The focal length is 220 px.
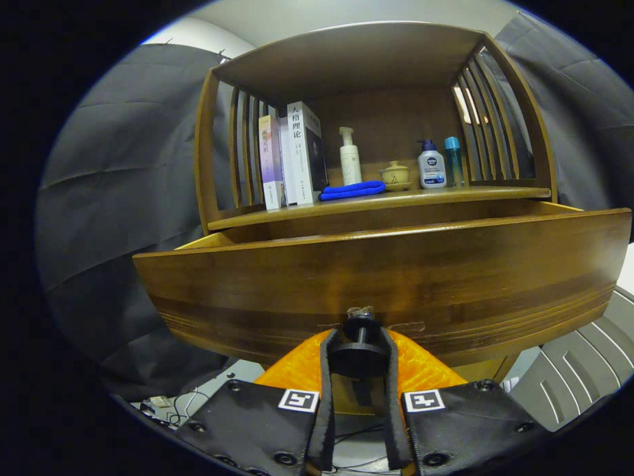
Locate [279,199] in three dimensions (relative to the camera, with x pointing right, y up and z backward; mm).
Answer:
(-82, 93, -478)

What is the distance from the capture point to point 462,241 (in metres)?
0.11

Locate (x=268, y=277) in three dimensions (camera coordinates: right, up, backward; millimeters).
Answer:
(-34, -30, -150)

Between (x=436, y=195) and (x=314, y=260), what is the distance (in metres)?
0.20

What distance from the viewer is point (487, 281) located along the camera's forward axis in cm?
10.9

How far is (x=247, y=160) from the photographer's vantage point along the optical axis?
1.558ft

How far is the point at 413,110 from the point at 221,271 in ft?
2.16

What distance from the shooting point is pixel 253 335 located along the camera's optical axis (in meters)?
0.17

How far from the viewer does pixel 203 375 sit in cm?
81.3

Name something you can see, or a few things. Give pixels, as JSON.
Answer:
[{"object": "countertop", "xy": [378, 199]}]

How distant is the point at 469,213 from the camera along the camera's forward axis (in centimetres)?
29.0

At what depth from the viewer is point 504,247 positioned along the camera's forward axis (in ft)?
0.33

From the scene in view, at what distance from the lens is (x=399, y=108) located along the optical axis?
517 millimetres

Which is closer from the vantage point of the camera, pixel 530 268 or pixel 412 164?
pixel 530 268

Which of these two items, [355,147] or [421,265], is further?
[355,147]

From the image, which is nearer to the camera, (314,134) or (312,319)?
(312,319)

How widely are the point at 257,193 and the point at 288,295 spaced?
0.42 m

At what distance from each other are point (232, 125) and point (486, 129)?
1.834 ft
